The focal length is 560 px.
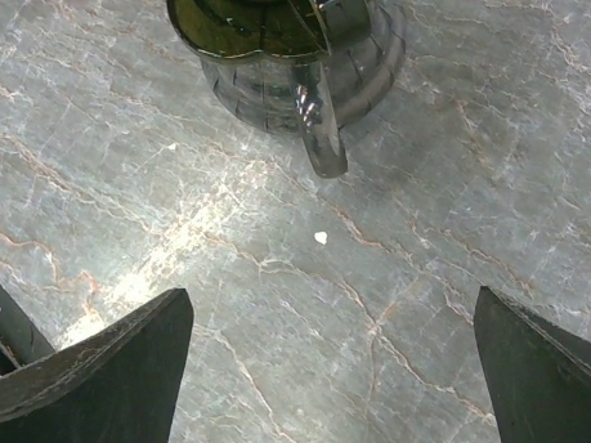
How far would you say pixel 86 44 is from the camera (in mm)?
336

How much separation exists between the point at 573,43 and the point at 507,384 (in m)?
0.244

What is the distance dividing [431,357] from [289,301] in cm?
8.1

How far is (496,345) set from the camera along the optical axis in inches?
4.98

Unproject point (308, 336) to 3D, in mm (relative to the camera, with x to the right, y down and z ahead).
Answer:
(7, 62, 296)

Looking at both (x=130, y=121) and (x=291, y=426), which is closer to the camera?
(x=291, y=426)

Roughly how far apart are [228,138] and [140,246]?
0.077 metres

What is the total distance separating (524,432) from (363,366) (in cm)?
18.6

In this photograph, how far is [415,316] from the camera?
0.946 feet

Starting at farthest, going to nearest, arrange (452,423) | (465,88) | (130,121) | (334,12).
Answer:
(130,121)
(465,88)
(452,423)
(334,12)

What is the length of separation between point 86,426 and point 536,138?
269 millimetres

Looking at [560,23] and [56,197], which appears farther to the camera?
[56,197]

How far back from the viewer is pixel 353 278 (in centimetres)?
29.6

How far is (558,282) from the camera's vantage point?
0.279 metres

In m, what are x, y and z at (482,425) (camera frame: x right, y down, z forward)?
(0.097, 0.106, 0.276)

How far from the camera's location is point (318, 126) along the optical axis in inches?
9.10

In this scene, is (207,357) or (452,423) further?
(207,357)

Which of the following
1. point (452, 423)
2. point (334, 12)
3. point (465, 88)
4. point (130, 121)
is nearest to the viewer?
point (334, 12)

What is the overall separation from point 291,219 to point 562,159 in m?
0.149

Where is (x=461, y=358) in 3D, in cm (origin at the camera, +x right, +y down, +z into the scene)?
(8.7, 7.2, 28.2)

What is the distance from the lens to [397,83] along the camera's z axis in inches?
12.03

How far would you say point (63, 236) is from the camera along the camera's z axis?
32.3 centimetres

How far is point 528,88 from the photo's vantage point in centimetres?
29.4
